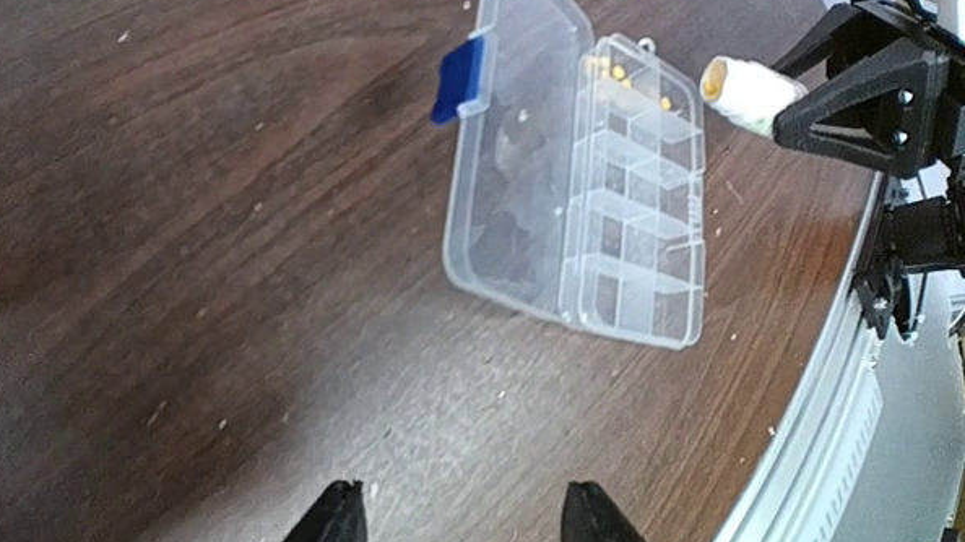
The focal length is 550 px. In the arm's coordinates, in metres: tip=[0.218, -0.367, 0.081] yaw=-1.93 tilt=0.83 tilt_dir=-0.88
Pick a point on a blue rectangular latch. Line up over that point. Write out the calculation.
Blue rectangular latch: pixel (462, 67)
Spot straight below the gripper: (352, 453)
Gap right in the picture: about 0.018 m
Gap up in the picture: about 0.116 m
Picture right, in the arm's axes = (cos(yaw), sin(yaw)) = (cos(-1.93), sin(-1.93)) = (-0.352, -0.936)
Picture up, in the arm's axes = (-sin(yaw), cos(yaw)) = (0.936, -0.352)
Move = gap right * picture right + gap up * picture up = 0.018 * (-0.352, -0.936) + 0.116 * (0.936, -0.352) = (0.102, -0.058) m
New position = tip + move = (0.218, -0.367) + (0.102, -0.058) = (0.320, -0.425) m
Distance to move = sqrt(0.102^2 + (-0.058)^2) = 0.117 m
Lined up to begin with (within 0.02 m)? 0.117 >= 0.02, so no
